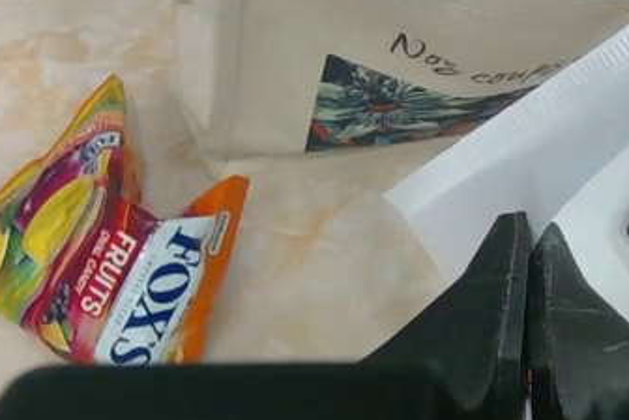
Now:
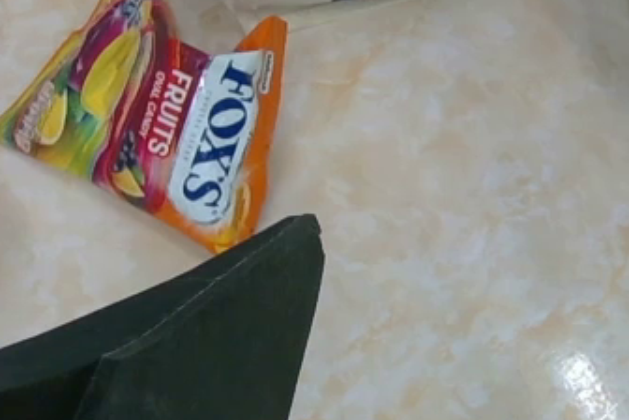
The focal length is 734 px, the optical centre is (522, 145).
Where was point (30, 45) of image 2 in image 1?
out of view
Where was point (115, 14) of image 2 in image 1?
[73, 156]
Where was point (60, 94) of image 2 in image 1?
[3, 232]
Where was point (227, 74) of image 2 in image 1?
[174, 239]
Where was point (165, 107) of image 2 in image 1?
[105, 267]
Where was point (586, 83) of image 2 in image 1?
hidden
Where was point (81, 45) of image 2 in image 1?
[34, 183]
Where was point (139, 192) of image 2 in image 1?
[65, 346]
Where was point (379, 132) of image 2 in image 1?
[331, 292]
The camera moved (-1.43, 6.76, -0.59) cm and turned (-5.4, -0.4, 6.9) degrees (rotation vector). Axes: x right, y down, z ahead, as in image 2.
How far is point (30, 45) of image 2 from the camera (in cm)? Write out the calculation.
In image 1: out of view, so can't triangulate
Depth by eye ≈ 42.8 cm
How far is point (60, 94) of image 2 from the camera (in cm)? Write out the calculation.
In image 1: (3, 232)
Lens distortion: too large to triangulate
Depth by eye ≈ 38.3 cm
